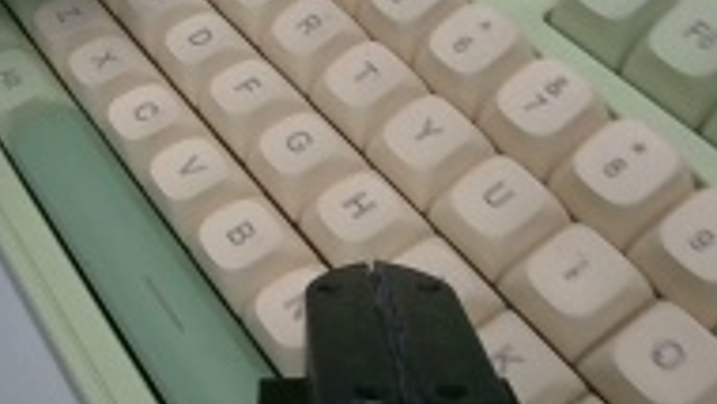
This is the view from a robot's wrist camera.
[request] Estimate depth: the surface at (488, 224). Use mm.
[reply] Maybe 140 mm.
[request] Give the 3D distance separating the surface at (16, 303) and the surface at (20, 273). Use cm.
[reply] About 2.5 cm apart.
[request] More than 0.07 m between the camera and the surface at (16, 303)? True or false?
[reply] True
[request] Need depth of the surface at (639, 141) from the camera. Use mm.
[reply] That's 141 mm.
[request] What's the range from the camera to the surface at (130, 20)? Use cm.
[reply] It's 18.5 cm away.
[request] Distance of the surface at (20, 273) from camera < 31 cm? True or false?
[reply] True
